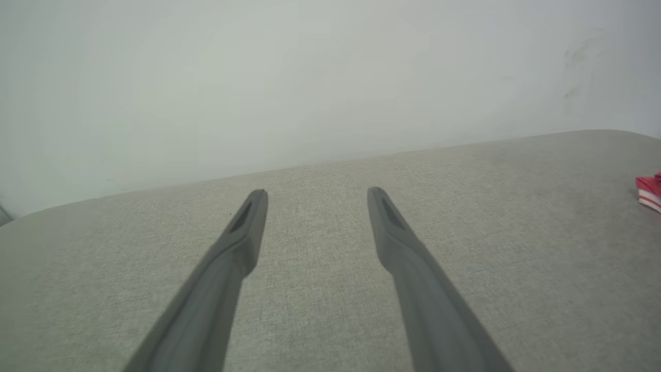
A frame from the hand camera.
| viewer distance to pixel x=594, y=262 | 7.5 inches |
| viewer distance to pixel x=557, y=58 | 21.6 inches |
| viewer distance to pixel x=320, y=134 | 22.0 inches |
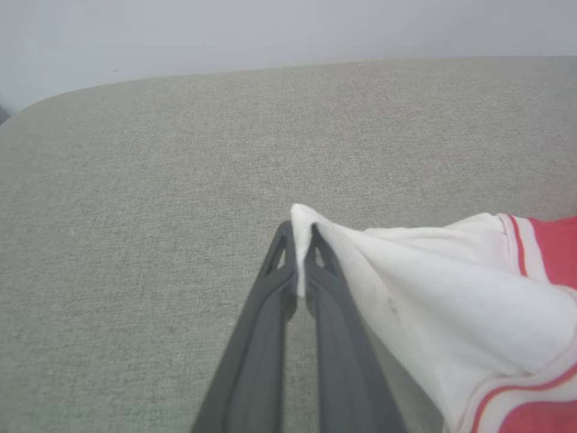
| viewer distance to pixel x=554, y=41 | 19.5 inches |
| viewer distance to pixel x=192, y=346 | 6.1 inches |
| viewer distance to pixel x=204, y=17 | 19.7 inches |
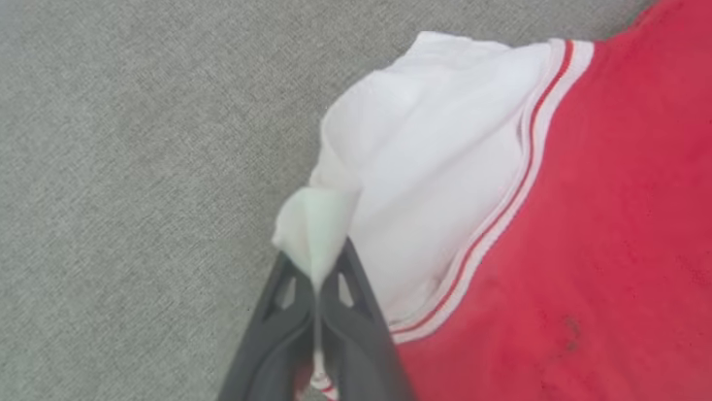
| viewer distance to pixel x=6, y=12 | 9.8 inches |
| viewer distance to pixel x=69, y=290 | 8.1 inches |
| viewer distance to pixel x=145, y=172 | 8.5 inches |
